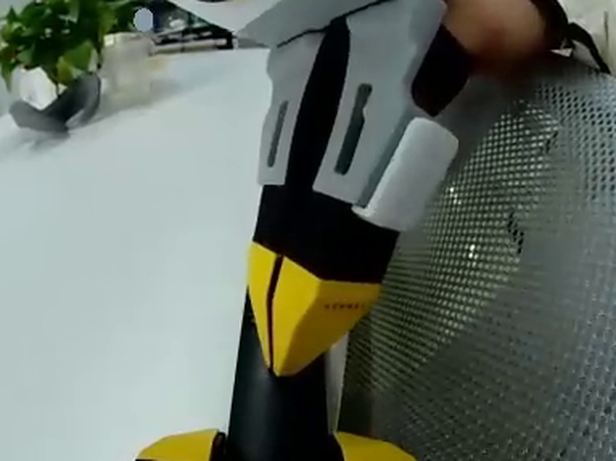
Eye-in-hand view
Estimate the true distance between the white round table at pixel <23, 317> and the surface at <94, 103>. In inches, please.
18.0 in
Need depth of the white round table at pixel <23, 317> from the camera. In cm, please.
15.4 cm
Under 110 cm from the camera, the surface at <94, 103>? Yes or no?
Yes
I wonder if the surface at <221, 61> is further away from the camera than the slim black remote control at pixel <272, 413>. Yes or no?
Yes
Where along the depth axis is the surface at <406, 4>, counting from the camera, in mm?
71 mm
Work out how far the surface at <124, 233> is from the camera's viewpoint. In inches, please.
8.9 in
